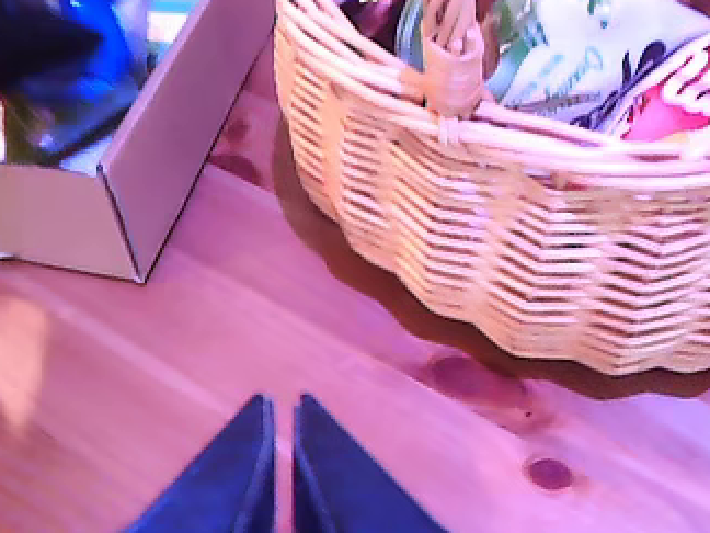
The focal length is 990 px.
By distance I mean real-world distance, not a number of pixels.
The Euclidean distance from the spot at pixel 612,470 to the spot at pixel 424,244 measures 4 inches.
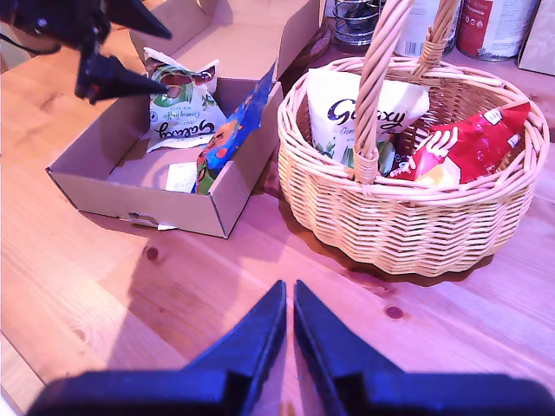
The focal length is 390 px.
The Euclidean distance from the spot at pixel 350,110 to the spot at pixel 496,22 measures 14 inches.
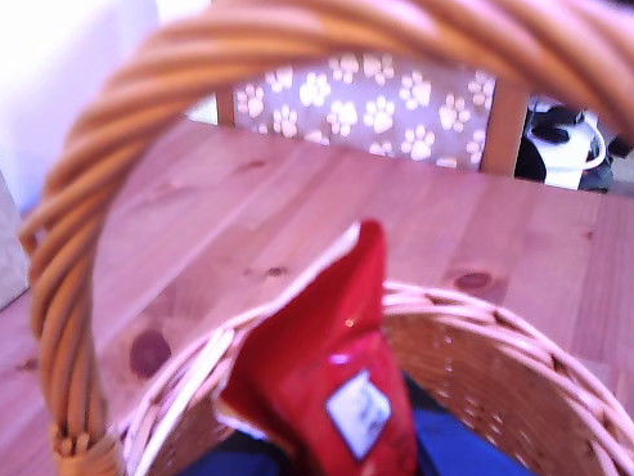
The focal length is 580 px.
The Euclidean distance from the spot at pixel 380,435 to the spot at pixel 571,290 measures 15 inches.
